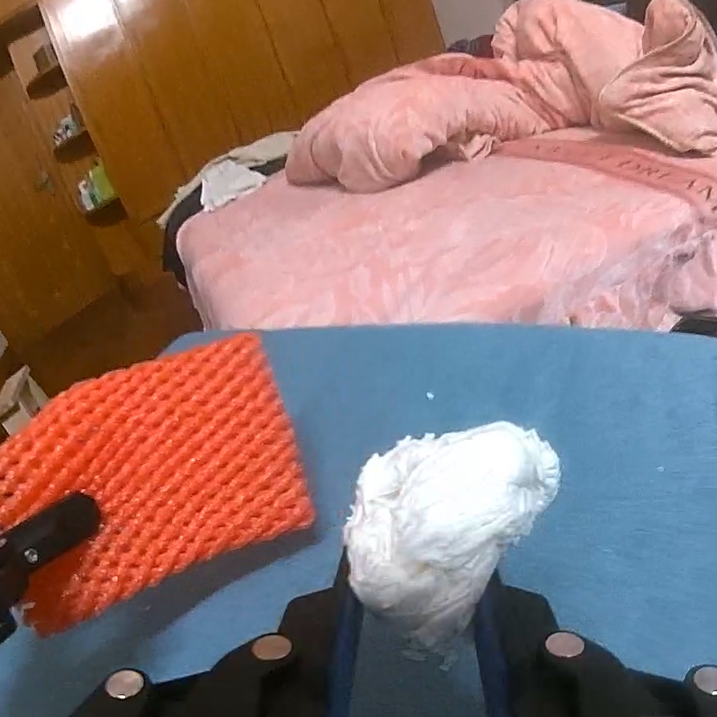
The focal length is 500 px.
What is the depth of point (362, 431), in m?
0.296
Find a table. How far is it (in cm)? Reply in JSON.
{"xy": [697, 483], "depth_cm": 20.7}
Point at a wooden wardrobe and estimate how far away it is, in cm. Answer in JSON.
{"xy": [191, 42], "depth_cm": 195.8}
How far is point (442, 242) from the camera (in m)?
0.597
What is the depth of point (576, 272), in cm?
52.0
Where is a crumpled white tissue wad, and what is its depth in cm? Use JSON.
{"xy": [456, 515], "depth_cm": 9.3}
